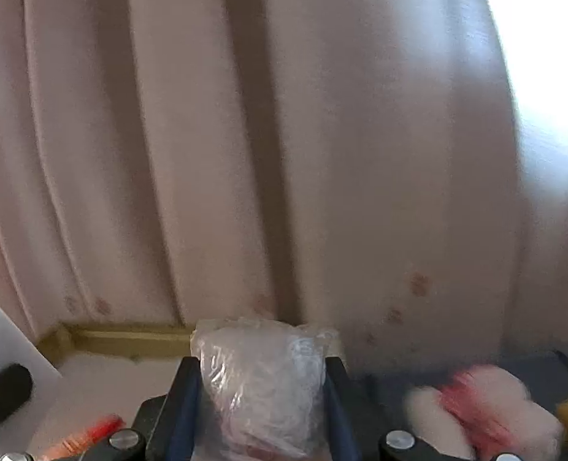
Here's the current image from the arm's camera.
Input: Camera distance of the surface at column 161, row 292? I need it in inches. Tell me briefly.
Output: It's about 13.0 inches away.
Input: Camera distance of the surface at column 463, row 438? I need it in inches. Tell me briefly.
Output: It's about 7.8 inches away.
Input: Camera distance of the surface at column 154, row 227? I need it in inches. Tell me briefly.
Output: It's about 12.2 inches away.
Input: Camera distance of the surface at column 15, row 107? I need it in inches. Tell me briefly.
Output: It's about 10.7 inches away.
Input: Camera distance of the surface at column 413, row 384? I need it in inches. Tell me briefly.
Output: It's about 11.8 inches away.
